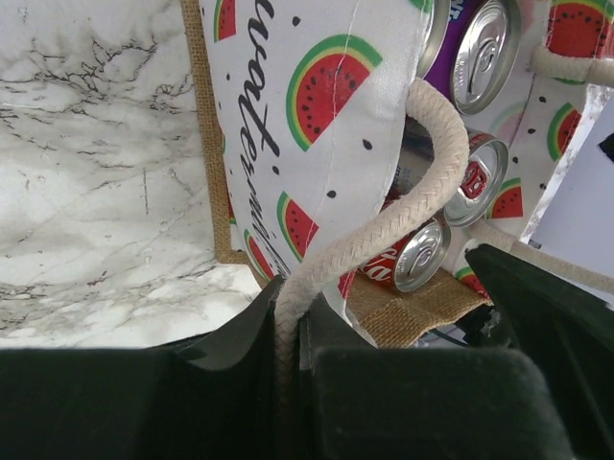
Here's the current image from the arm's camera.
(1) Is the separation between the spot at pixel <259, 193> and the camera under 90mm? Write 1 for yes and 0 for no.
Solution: 0
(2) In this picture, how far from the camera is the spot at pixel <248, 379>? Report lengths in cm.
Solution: Approx. 5.2cm.
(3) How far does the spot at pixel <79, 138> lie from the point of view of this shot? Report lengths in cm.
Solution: Approx. 20.0cm.
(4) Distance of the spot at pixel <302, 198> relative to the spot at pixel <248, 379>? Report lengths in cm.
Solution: Approx. 11.7cm.
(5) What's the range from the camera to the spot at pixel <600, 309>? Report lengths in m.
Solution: Approx. 0.112m.
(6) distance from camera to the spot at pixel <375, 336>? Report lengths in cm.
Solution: Approx. 21.6cm.
